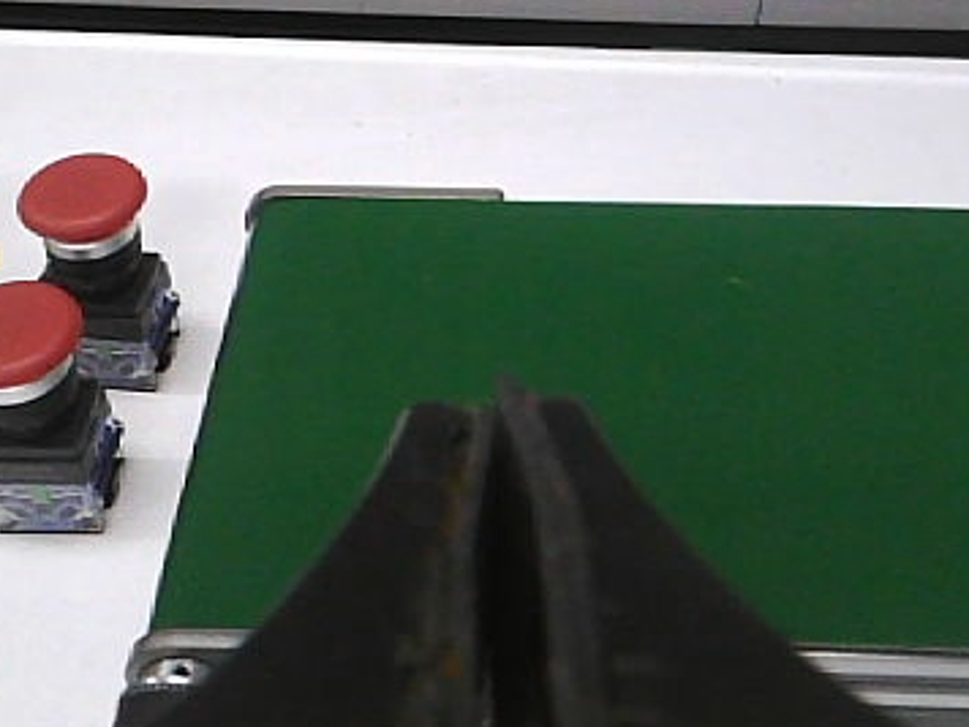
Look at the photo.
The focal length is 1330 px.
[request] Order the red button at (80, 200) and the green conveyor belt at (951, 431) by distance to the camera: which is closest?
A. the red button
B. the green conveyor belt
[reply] B. the green conveyor belt
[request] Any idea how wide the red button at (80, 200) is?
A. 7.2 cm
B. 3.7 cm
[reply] B. 3.7 cm
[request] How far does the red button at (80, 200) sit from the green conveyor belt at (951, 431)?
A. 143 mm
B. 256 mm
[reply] B. 256 mm
